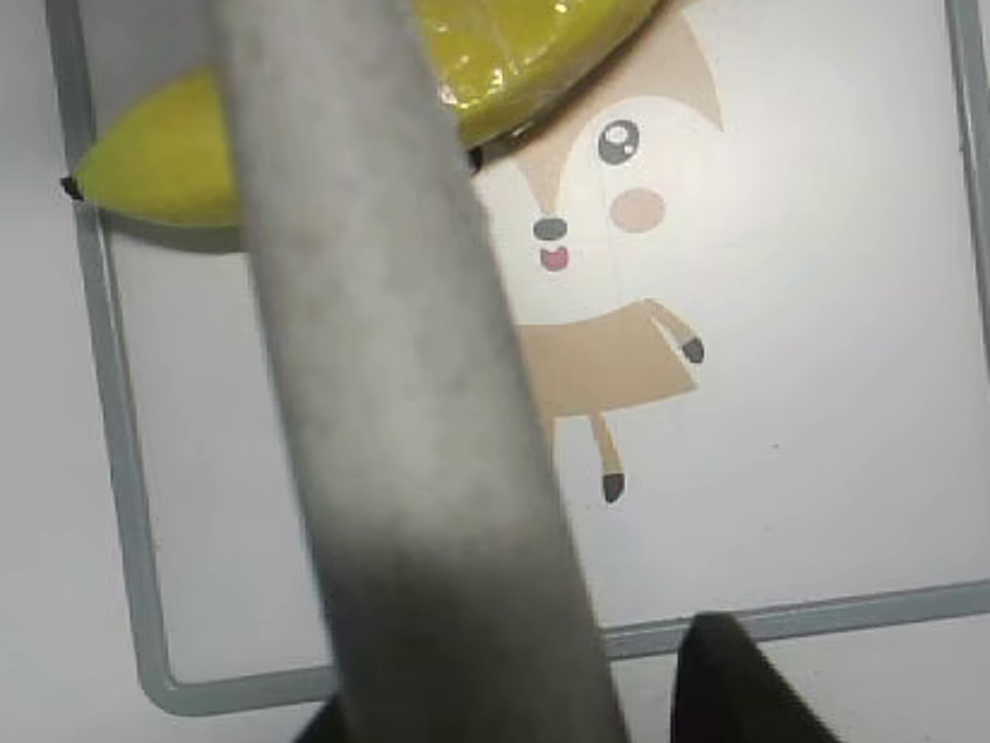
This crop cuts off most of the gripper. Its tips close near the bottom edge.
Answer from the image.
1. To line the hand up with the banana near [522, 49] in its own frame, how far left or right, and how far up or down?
Left: 5 millimeters, then up: 51 millimeters.
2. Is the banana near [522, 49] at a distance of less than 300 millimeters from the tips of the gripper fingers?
Yes.
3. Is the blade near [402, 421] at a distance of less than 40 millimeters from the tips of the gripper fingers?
No.
